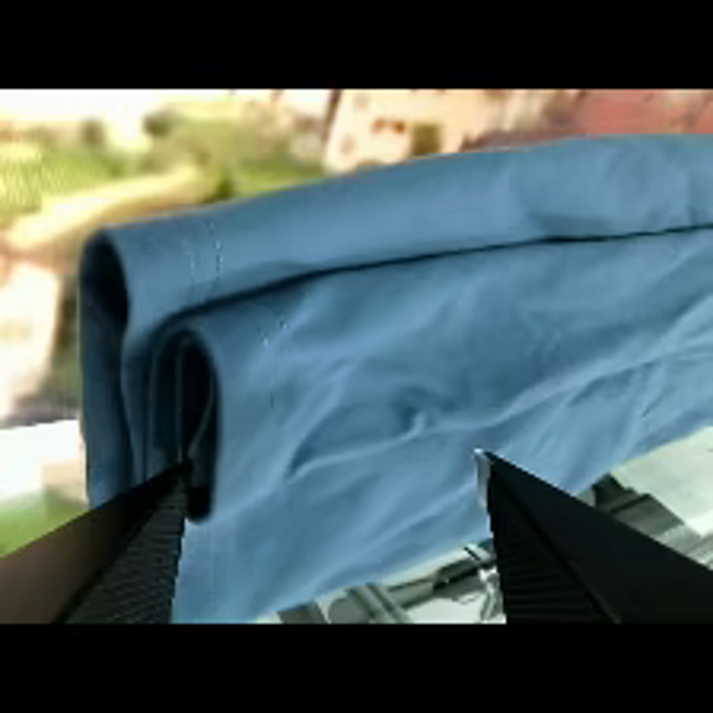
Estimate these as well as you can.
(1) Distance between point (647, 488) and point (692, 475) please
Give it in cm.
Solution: Close to 5.7 centimeters.
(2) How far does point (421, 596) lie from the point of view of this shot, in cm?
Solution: About 40.7 centimeters from the camera.
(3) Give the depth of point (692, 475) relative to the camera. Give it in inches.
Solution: 22.3 inches, roughly.
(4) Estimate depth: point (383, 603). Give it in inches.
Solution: 15.2 inches.
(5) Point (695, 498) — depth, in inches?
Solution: Maybe 23.4 inches.
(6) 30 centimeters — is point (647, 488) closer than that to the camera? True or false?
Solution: false
